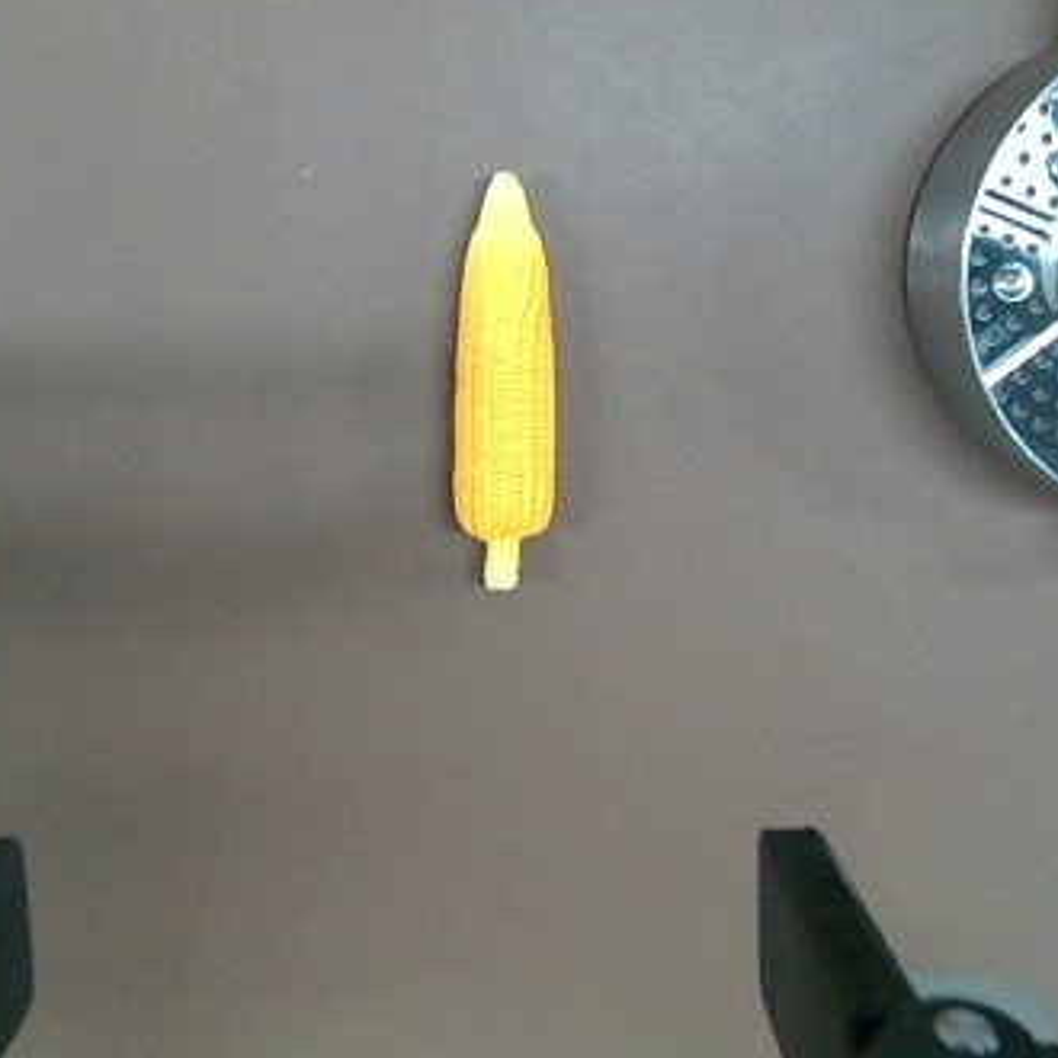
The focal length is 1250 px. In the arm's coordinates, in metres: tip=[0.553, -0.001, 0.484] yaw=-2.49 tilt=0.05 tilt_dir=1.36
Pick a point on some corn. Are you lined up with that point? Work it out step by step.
Corn: pixel (504, 482)
Spot straight below the gripper: (481, 388)
Offset right in the image ≈ 0.011 m
Offset up in the image ≈ -0.046 m
Image right, in the arm's axes = (cos(yaw), sin(yaw)) = (cos(-2.49), sin(-2.49)) = (-0.795, -0.606)
Image up, in the arm's axes = (-sin(yaw), cos(yaw)) = (0.606, -0.795)
Move = offset right × image right + offset up × image up = 0.011 × (-0.795, -0.606) + (-0.046) × (0.606, -0.795) = (-0.037, 0.030) m
Target = tip + move = (0.553, -0.001) + (-0.037, 0.030) = (0.516, 0.029) m
Distance to move = √((-0.037)² + 0.030²) = 0.048 m
Lined up (within 0.02 m)? 0.048 ≥ 0.02, so no
